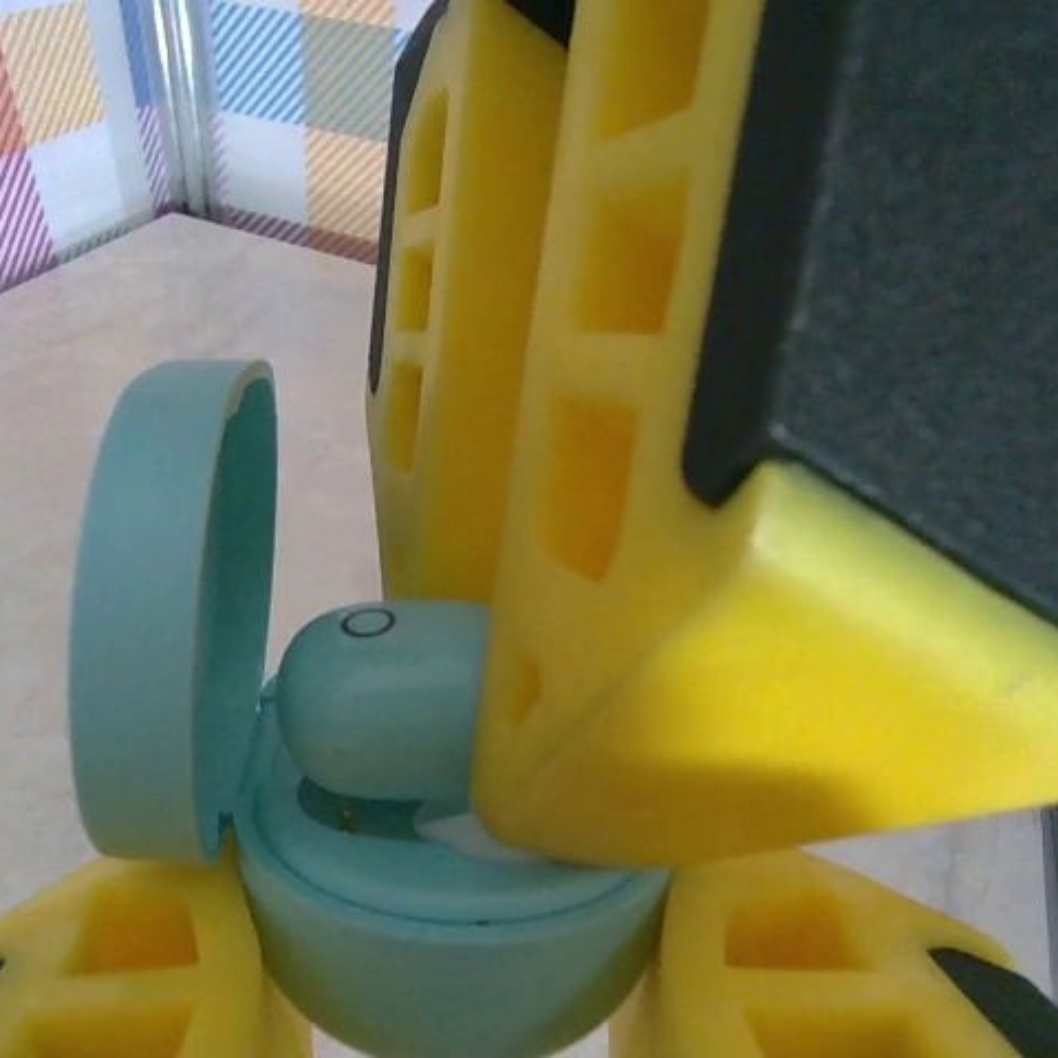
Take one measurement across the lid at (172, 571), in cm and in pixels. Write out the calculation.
Actual span ~ 3.5 cm
Opposite edges: (151, 856), (189, 362)
Span in the image = sqrt((189 - 151)**2 + (856 - 362)**2) = 495 px
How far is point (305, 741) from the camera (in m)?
0.063
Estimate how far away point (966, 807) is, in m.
0.047
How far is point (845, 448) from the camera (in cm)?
3.2
